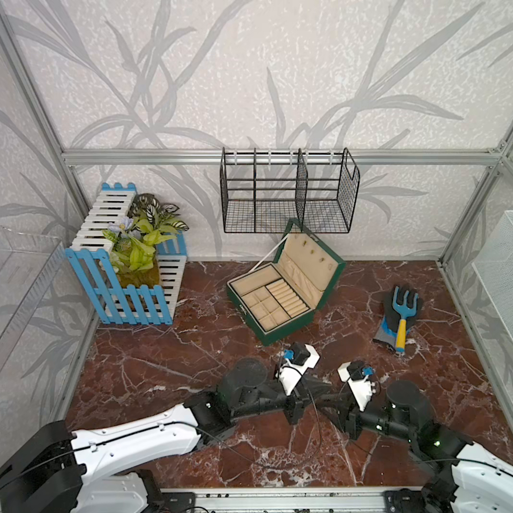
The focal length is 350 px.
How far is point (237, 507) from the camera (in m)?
0.771
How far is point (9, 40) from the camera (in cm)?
74.6
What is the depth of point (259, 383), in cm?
55.9
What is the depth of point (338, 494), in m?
0.780
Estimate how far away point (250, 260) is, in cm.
123.5
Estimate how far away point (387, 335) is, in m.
1.032
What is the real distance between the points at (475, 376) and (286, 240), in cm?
65.1
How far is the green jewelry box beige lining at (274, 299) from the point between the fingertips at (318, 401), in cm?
36.2
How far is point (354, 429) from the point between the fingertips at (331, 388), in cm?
9.1
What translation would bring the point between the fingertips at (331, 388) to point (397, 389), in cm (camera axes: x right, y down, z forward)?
10.9, -1.3, -5.4
